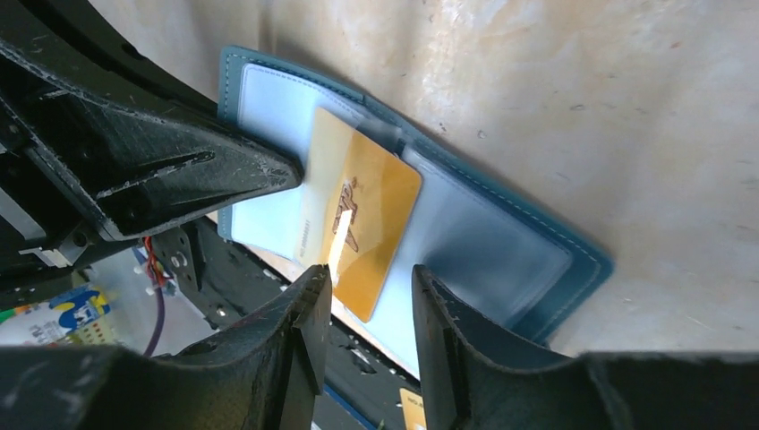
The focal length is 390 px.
How much lateral travel brings the tool tip in line with the card holder at pixel [512, 260]?
A. 5 cm to the left
B. 5 cm to the right
=> B.
how far in front of the tool tip is the gold card at pixel [375, 188], along the approach
A. 4 cm
B. 2 cm
C. 6 cm
=> B.
What's the camera depth reading for the card holder at pixel [512, 260]?
A. 34 cm
B. 21 cm
C. 13 cm
D. 8 cm
=> C.
